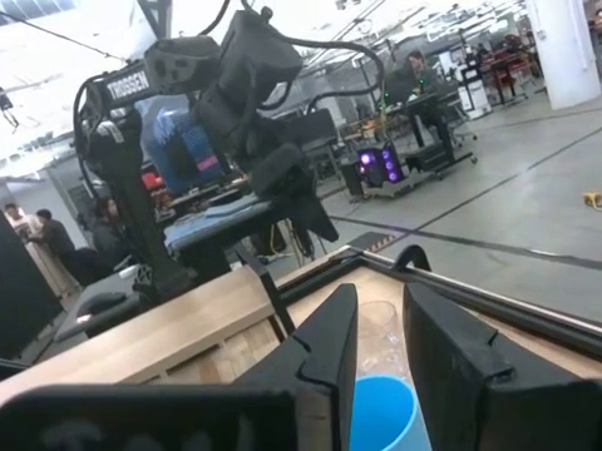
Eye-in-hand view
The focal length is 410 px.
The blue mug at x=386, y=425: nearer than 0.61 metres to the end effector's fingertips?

yes

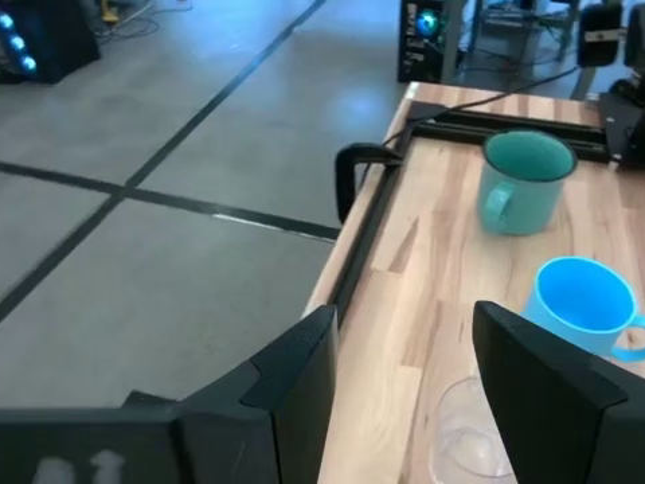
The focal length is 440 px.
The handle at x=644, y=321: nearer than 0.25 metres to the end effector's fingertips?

no

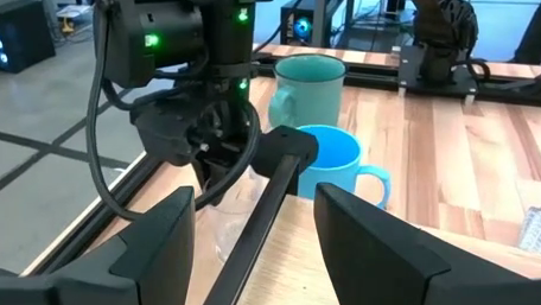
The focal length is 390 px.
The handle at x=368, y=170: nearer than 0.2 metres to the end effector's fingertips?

no

